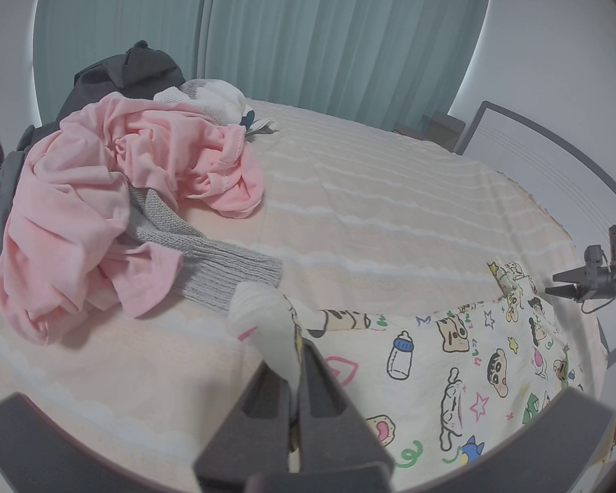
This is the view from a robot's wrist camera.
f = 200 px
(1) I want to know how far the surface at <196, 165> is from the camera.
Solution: 17.9 centimetres
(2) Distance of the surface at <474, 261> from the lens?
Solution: 27.0 centimetres
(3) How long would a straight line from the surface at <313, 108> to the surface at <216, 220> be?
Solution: 126.6 centimetres
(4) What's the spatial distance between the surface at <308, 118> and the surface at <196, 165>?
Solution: 66.3 centimetres
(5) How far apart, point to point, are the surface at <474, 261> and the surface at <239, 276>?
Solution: 34.4 centimetres
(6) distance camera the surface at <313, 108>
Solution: 111.3 centimetres
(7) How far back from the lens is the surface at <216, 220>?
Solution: 19.2 centimetres
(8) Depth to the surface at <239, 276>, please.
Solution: 13.9 centimetres
